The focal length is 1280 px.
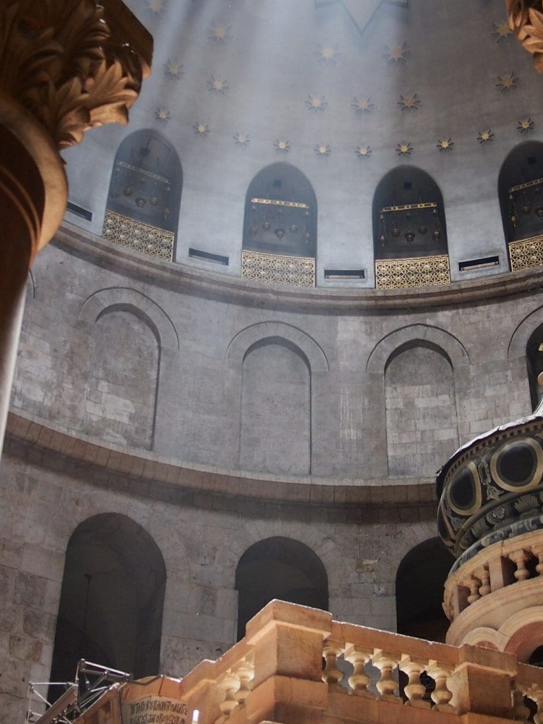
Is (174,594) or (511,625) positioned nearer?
(511,625)

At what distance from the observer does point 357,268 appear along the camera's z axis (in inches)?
1042

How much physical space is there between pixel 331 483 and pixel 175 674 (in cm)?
469

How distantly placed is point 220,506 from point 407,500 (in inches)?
133

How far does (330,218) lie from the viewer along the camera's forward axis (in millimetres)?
26930

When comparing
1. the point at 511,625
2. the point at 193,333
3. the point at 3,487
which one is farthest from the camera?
the point at 193,333

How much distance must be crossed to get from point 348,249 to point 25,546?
9757 millimetres

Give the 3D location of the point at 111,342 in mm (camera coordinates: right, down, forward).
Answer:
(-2959, -363, 24048)

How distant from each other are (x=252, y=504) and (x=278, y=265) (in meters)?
5.53

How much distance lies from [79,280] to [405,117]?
8.20 m

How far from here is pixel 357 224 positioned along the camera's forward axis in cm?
2690

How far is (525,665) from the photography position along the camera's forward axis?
11.0 meters

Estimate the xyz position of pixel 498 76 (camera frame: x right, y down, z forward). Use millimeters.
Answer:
(4814, -6049, 26945)

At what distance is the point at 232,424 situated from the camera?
79.4 feet

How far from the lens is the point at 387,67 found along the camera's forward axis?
2775 cm

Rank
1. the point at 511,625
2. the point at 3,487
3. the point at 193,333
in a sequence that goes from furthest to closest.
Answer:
1. the point at 193,333
2. the point at 3,487
3. the point at 511,625

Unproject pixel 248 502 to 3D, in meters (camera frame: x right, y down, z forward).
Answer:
(-0.41, 2.53, 23.20)

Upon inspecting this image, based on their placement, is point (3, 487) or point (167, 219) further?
point (167, 219)

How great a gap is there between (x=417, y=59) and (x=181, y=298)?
25.1ft

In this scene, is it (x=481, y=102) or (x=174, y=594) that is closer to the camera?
(x=174, y=594)

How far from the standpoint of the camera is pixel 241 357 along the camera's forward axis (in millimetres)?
24974

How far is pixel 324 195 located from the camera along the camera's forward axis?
27148 mm

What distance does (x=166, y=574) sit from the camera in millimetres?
21853
